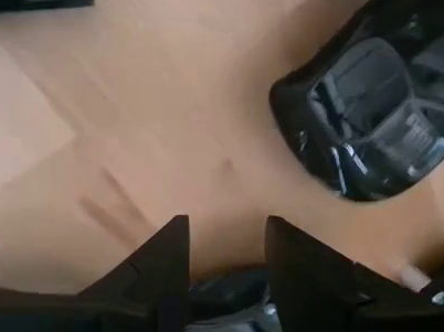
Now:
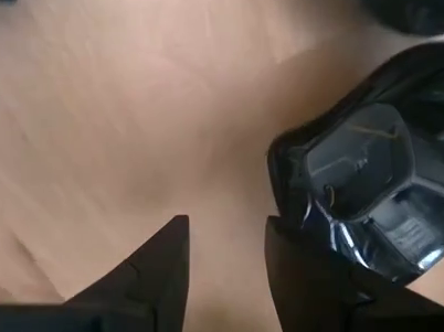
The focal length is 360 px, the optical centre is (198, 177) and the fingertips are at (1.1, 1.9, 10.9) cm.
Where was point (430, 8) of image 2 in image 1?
out of view
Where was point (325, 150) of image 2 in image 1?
[324, 85]
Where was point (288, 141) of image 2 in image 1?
[285, 84]
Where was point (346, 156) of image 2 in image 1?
[345, 86]
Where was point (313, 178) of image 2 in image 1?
[314, 110]
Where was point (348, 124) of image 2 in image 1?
[344, 60]
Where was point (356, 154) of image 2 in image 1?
[355, 84]
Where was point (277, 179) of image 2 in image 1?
[279, 116]
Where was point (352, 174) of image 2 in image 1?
[353, 101]
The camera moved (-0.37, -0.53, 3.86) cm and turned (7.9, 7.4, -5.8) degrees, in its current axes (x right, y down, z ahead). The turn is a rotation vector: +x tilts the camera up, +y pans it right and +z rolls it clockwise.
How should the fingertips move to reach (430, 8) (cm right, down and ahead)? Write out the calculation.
Match in image 1: out of view, so can't triangulate
Depth ≈ 10.1 cm
Right of the camera = (x - centre x) * depth / focal length = (430 - 198) * 10.1 / 360 = 6.5 cm
Down from the camera = (y - centre y) * depth / focal length = (8 - 177) * 10.1 / 360 = -4.7 cm
Offset = (right, down, depth) - fingertips = (6.5, -4.7, 10.1) - (1.1, 1.9, 10.9) = (5.4, -6.6, -0.8) cm
Between the fingers? no
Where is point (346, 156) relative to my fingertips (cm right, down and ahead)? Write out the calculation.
Match in image 1: (345, 86)
Lens distortion: small
Without the rotation = (345, 86) rotated by (-7.9, -7.4, 5.8) degrees = (296, 152)
Shift in x = 296 - 346 = -50 px
Pixels from centre = 296 - 198 = 98 px
Depth = (focal length * move right - pixels from centre * move ahead) / shift = (360 * (-0.37) - 98 * 3.86) / (-50) = (-133.2 - 378.28) / (-50) = -511.48 / (-50) = 10.2 cm
Right of the camera = (x - centre x) * depth / focal length = (346 - 198) * 10.2 / 360 = 4.2 cm
Down from the camera = (y - centre y) * depth / focal length = (156 - 177) * 10.2 / 360 = -0.6 cm
Offset = (right, down, depth) - fingertips = (4.2, -0.6, 10.2) - (1.1, 1.9, 10.9) = (3.1, -2.5, -0.7) cm
Between the fingers? no
